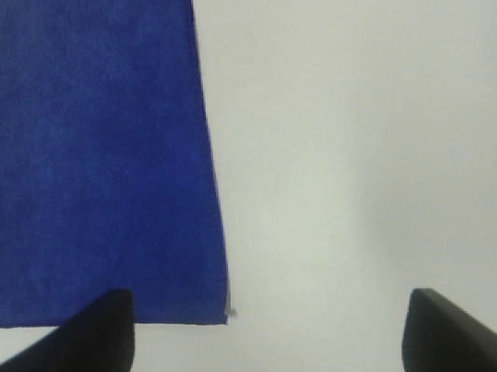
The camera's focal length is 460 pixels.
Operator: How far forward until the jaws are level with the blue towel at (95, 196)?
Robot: 21.0 centimetres
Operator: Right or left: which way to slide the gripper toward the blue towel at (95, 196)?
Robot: Left
